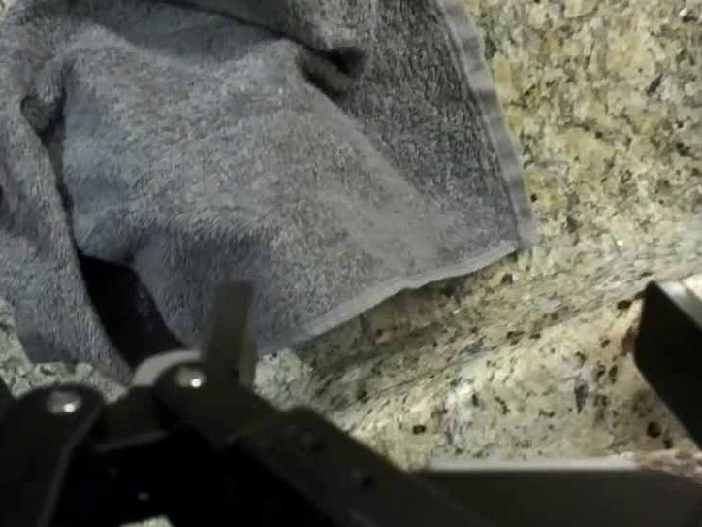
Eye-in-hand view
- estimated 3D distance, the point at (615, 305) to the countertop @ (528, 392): 6.7 centimeters
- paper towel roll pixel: can't see any paper towel roll
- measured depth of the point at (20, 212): 38.9 centimeters
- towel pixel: (276, 154)
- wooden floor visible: N
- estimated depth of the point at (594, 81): 45.4 centimeters
